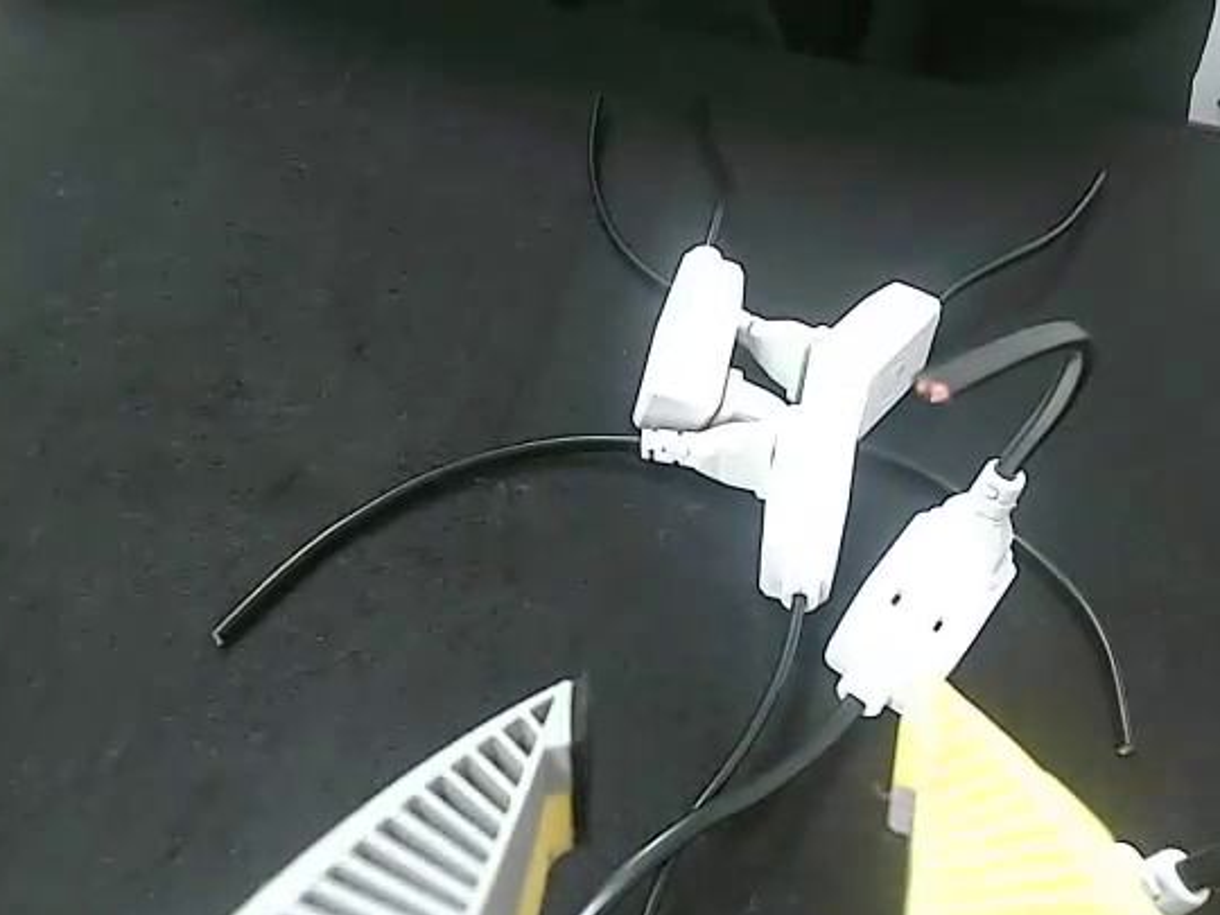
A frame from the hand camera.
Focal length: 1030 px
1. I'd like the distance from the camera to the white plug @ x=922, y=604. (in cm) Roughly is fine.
~25 centimetres
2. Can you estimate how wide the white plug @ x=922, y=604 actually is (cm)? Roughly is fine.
~3 centimetres
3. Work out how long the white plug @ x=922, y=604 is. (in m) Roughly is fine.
~0.06 metres
